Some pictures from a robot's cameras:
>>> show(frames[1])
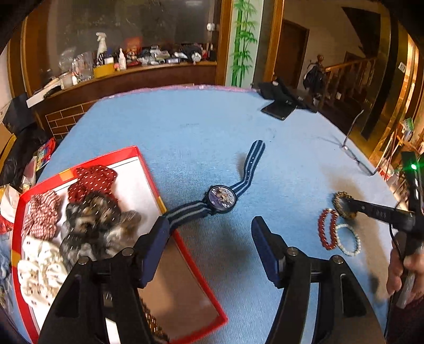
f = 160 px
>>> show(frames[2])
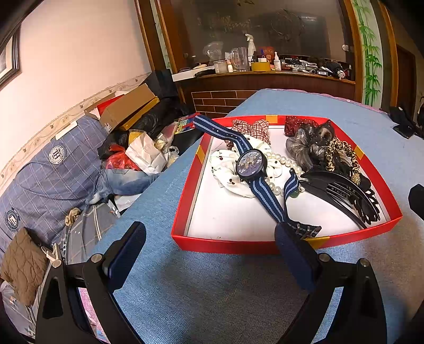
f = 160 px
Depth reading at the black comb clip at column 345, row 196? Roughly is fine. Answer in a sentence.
From where the picture was taken, the black comb clip at column 345, row 196 is about 0.14 m away.
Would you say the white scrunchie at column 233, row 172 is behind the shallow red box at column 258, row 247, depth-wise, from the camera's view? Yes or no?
yes
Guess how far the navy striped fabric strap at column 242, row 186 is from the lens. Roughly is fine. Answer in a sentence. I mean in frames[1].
By my estimate, the navy striped fabric strap at column 242, row 186 is 0.23 m from the camera.
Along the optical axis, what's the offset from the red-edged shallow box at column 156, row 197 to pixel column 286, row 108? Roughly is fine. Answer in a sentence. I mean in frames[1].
The camera's distance to pixel column 286, row 108 is greater than its distance to the red-edged shallow box at column 156, row 197 by 0.29 m.
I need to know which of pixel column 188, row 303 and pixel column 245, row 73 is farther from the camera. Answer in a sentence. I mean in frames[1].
Given pixel column 188, row 303 and pixel column 245, row 73, the farther one from the lens is pixel column 245, row 73.
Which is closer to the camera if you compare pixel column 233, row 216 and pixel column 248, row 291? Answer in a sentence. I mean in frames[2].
Of pixel column 233, row 216 and pixel column 248, row 291, the shallower in depth is pixel column 248, row 291.
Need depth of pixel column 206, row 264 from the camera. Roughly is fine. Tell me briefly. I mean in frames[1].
The scene depth at pixel column 206, row 264 is 0.16 m.
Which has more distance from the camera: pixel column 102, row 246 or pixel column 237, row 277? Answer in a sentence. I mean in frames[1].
Between pixel column 237, row 277 and pixel column 102, row 246, the object deeper in the scene is pixel column 237, row 277.
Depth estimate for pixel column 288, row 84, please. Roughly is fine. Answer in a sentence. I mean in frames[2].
Seen from the camera, pixel column 288, row 84 lies at a depth of 0.68 m.
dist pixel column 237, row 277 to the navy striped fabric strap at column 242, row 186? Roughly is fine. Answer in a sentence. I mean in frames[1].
The real-world distance between pixel column 237, row 277 and the navy striped fabric strap at column 242, row 186 is approximately 0.12 m.
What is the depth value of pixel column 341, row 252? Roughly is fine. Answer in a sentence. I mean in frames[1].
The camera is separated from pixel column 341, row 252 by 0.16 m.
